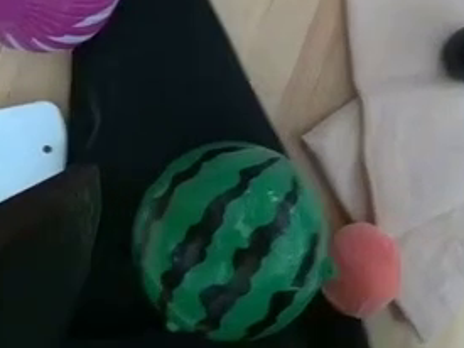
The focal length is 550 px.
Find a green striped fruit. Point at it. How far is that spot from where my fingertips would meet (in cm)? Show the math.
Where the fingertips would meet: pixel (302, 187), depth ≈ 10.9 cm
Green striped fruit: pixel (228, 240), depth ≈ 15.4 cm
Forward = object depth - fingertip depth = 15.4 - 10.9 = 4.5 cm
Right of the fingertips ≈ -1.6 cm
Down from the fingertips ≈ 2.3 cm
Distance = √(forward² + right² + down²) = √(4.5² + (-1.6)² + 2.3²) = 5.3 cm
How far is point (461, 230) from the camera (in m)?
0.24
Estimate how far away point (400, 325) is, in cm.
24.7
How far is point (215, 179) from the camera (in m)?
0.16
